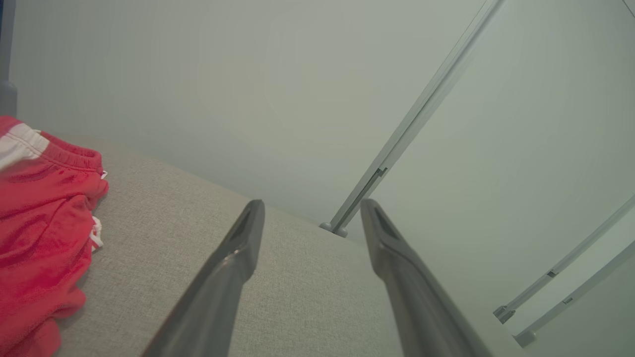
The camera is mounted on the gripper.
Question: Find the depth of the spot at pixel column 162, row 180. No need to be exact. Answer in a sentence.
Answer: Along the camera's viewing axis, the spot at pixel column 162, row 180 is 38 centimeters out.

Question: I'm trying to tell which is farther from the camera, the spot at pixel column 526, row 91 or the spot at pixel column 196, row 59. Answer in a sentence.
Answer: Of the spot at pixel column 526, row 91 and the spot at pixel column 196, row 59, the camera is farther from the spot at pixel column 526, row 91.

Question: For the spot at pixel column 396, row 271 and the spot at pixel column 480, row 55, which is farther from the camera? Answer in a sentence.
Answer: Seen from the camera, of the spot at pixel column 396, row 271 and the spot at pixel column 480, row 55 the further one is the spot at pixel column 480, row 55.

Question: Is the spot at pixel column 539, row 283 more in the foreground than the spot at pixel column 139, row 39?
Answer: No

